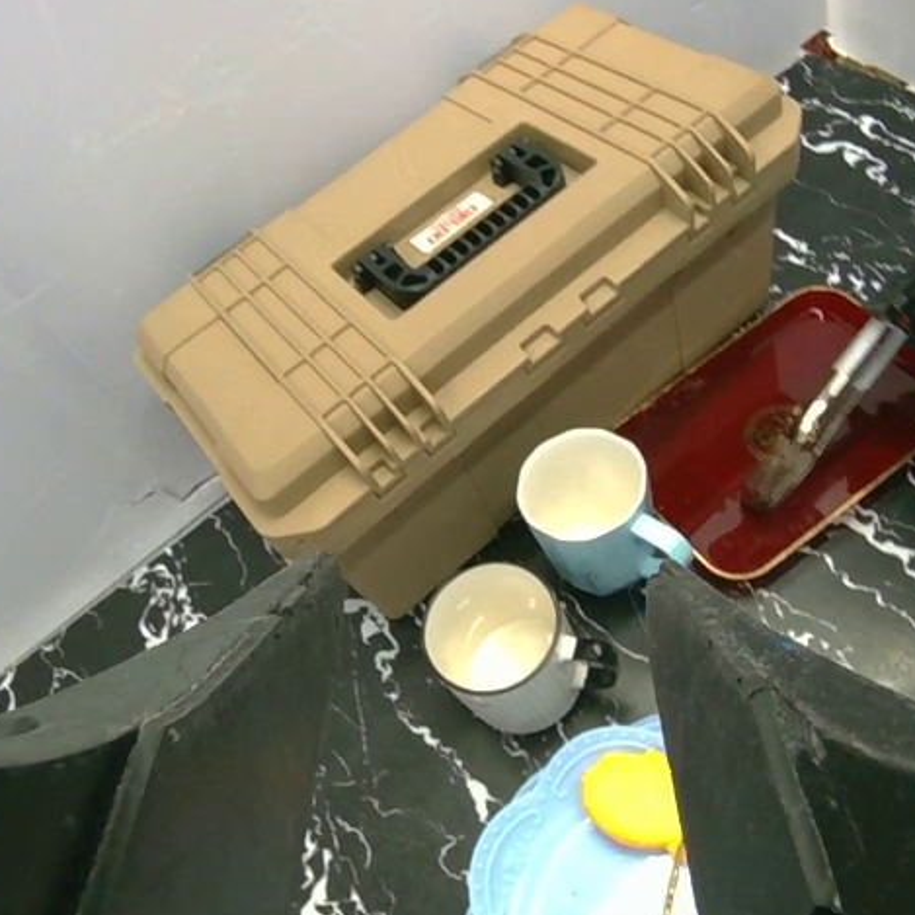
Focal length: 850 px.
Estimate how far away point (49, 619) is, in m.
0.725
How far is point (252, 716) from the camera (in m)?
0.099
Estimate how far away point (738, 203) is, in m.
0.547
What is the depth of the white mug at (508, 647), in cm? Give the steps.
Actual size ≈ 11.2 cm
Opposite edges: (444, 587), (571, 706)
Size in the image = √((571 - 444)² + (706 - 587)²) = 174 px
Depth = focal length · actual size / size in the image = 850 · 11.2 / 174 = 54.7 cm
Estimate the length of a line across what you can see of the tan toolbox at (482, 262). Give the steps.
Actual size ≈ 26.1 cm
Opposite edges: (387, 144), (612, 425)
Size in the image = √((612 - 387)² + (425 - 144)²) = 360 px
